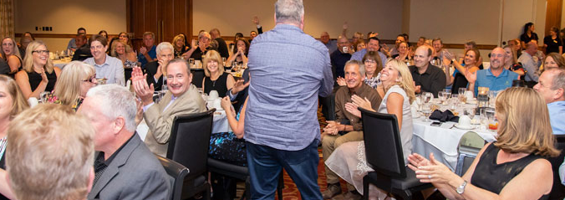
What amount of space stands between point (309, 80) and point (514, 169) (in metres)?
1.10

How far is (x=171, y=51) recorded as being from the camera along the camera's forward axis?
19.7ft

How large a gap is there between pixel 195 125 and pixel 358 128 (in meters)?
1.49

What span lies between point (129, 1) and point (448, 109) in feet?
36.9

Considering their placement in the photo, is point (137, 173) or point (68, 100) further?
point (68, 100)

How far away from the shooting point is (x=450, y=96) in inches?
215

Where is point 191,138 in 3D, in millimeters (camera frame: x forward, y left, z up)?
(3410, 553, -235)

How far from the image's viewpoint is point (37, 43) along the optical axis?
491cm

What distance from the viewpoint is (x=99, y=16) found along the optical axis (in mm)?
14237

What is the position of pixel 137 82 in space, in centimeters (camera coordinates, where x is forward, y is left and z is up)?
(310, 80, 10)

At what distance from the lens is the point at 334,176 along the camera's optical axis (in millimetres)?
4311

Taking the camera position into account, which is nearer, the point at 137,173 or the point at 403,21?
the point at 137,173

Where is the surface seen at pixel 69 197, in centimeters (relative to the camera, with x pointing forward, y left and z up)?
(146, 55, -25)

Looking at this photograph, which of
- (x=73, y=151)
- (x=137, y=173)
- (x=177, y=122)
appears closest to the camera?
(x=73, y=151)

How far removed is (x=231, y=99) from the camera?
498 centimetres

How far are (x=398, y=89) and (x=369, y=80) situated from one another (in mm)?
2043

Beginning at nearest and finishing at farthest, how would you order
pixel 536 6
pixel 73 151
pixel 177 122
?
pixel 73 151 < pixel 177 122 < pixel 536 6

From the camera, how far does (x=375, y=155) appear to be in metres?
3.54

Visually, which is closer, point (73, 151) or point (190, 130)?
point (73, 151)

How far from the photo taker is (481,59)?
29.1 feet

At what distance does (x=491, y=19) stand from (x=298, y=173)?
1098 cm

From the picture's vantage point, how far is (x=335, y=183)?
4.31 m

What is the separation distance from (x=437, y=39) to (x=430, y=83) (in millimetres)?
4493
